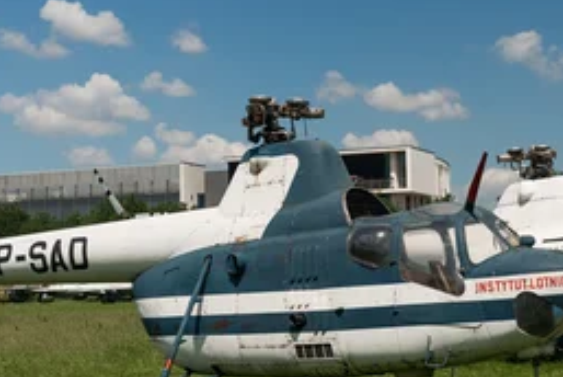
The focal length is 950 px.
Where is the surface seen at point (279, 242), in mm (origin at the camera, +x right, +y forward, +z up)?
(-23, 13870, -785)

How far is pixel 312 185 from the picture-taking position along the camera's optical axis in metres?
14.3

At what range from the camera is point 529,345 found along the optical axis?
1181cm

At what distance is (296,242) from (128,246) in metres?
3.19

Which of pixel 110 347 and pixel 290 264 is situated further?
pixel 110 347

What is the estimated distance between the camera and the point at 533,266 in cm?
1172

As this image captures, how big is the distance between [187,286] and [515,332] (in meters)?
5.13

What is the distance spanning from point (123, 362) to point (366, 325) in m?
10.1

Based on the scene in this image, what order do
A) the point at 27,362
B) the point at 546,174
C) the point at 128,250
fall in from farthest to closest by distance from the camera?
the point at 546,174 → the point at 27,362 → the point at 128,250

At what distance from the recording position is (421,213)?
13.0 meters

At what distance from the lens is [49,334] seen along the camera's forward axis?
31066 millimetres

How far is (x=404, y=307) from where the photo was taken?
12.4 metres

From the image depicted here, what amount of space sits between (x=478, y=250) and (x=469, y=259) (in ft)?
0.61

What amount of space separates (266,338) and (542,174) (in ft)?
47.9

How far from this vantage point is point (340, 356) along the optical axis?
13.0 metres

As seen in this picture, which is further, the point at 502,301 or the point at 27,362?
the point at 27,362

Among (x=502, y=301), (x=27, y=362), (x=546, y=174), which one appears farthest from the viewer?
(x=546, y=174)

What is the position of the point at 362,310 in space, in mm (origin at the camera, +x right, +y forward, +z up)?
(1091, 12717, -1639)

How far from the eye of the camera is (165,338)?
14.5 meters

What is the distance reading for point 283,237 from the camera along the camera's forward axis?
13.9 metres

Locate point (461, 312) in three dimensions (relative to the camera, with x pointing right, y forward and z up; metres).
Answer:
(2.31, 12.06, -1.60)

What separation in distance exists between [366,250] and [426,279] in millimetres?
948

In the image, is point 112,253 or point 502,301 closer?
point 502,301
